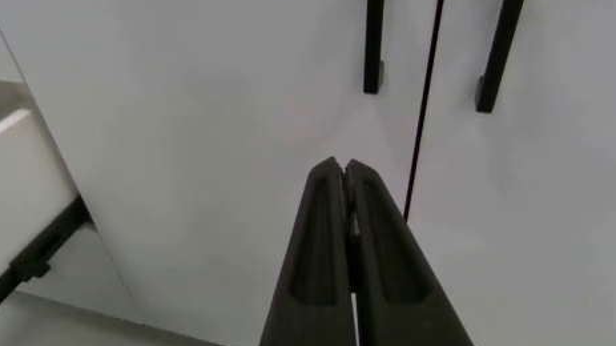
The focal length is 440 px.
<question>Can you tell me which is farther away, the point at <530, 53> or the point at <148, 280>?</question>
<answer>point at <148, 280></answer>
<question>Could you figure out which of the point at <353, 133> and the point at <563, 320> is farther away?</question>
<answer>point at <563, 320></answer>
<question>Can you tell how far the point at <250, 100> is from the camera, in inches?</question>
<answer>14.9</answer>
